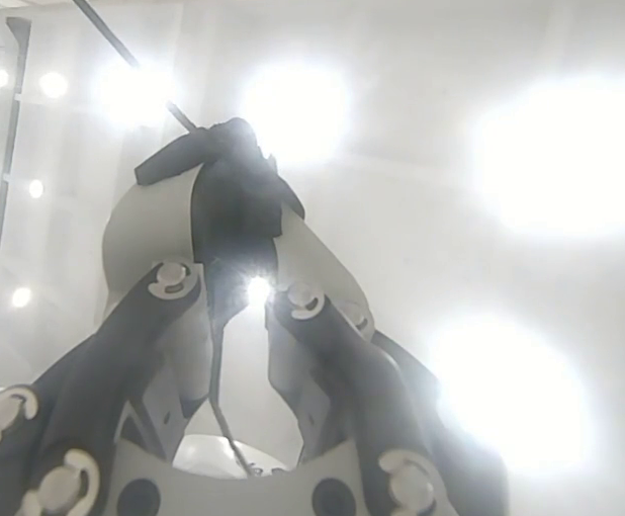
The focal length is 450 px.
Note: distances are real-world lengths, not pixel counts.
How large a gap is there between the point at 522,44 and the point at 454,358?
2.651 meters

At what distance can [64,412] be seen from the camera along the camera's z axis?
0.072 m

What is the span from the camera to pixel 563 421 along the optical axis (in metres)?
4.528

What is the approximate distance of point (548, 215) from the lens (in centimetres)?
394.5

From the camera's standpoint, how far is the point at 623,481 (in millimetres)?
4503

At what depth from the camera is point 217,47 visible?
4353mm

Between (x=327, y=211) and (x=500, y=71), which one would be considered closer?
(x=500, y=71)

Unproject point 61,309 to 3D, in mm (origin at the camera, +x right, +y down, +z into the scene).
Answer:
(-2956, 572, 5050)

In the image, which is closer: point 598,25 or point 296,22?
point 598,25

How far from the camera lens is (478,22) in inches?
136.53

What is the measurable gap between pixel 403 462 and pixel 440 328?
14.418ft

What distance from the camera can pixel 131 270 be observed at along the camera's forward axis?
0.377 ft

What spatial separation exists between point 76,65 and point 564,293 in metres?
5.643

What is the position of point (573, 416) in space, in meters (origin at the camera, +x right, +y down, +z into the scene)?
(2.145, 1.257, 4.504)

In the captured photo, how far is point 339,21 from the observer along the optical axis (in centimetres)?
385.9

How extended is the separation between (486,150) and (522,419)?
7.973 feet
